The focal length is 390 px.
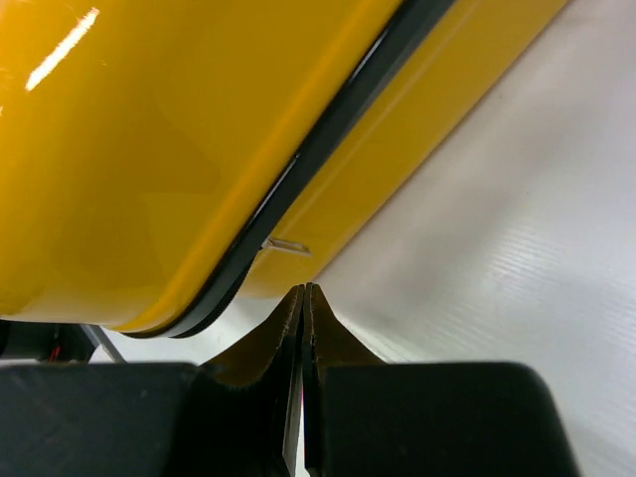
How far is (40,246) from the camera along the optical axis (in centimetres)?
12.7

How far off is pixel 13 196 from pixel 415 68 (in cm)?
16.2

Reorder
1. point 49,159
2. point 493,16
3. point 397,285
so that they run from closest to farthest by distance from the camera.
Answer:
point 49,159 < point 493,16 < point 397,285

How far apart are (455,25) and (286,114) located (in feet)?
0.306

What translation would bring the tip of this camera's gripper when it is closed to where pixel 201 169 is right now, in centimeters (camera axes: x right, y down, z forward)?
(-3.7, -4.5, -0.9)

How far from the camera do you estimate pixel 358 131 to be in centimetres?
18.3

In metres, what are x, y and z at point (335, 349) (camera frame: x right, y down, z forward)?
(0.003, 0.023, 0.084)

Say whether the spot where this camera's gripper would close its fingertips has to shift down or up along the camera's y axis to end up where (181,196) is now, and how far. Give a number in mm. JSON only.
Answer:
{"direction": "up", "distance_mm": 36}

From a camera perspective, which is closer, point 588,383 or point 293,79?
point 293,79

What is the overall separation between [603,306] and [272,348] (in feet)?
0.613

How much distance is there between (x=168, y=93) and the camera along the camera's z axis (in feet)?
0.388

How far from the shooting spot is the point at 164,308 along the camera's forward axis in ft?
0.561

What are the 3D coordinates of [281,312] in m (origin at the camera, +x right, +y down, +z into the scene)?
(-0.011, 0.020, 0.112)

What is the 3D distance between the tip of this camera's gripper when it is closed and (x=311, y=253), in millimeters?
99

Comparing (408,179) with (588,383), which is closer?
(588,383)

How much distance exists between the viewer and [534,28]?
0.732 feet

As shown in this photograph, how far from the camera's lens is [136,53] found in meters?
0.109

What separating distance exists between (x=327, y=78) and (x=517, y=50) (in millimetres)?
152

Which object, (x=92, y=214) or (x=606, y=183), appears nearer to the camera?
(x=92, y=214)

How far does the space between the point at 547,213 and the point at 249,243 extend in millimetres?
165

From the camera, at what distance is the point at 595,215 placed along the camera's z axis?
0.204 meters

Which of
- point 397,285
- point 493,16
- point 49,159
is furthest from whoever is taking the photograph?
point 397,285

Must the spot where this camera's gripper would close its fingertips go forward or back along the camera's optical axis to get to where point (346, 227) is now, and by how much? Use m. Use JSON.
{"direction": "forward", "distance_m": 0.107}

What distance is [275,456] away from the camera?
6.6 centimetres

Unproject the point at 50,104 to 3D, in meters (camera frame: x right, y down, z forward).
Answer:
(-0.077, -0.039, 0.111)

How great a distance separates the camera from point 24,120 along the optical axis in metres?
0.112

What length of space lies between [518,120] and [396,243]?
0.349 feet
